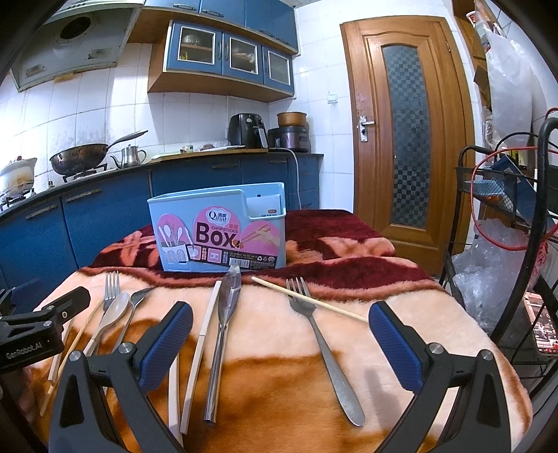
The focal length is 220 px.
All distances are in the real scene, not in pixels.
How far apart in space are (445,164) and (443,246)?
0.535 m

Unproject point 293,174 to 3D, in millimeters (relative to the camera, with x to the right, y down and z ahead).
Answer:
(91, -442, 1347)

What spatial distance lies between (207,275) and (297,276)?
116 mm

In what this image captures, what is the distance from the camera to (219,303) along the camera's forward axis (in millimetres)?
202

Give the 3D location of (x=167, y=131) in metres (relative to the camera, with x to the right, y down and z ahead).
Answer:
(-0.717, -0.708, 1.097)

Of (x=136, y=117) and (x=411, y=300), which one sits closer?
(x=411, y=300)

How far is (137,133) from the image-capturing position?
0.715 meters

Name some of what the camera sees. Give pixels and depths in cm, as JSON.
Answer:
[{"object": "lone fork", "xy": [314, 321], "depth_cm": 17.8}, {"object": "butter knife", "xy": [227, 306], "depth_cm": 19.9}, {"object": "thin wooden chopstick", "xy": [307, 299], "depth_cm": 20.5}, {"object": "blanket-covered table", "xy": [436, 313], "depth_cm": 16.2}, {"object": "white chopstick", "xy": [204, 330], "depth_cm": 16.4}]

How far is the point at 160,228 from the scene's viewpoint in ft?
0.859

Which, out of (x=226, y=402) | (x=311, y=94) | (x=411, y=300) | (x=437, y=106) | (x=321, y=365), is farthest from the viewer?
(x=311, y=94)

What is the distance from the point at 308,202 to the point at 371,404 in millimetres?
1505

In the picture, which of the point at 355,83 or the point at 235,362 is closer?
the point at 235,362

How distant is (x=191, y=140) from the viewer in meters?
1.244

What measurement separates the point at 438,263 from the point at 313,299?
141.1cm

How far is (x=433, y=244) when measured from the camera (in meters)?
1.158

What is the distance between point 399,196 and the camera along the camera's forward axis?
1216 mm

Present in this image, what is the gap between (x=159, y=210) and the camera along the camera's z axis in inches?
9.93

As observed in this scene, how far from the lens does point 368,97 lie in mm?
1074
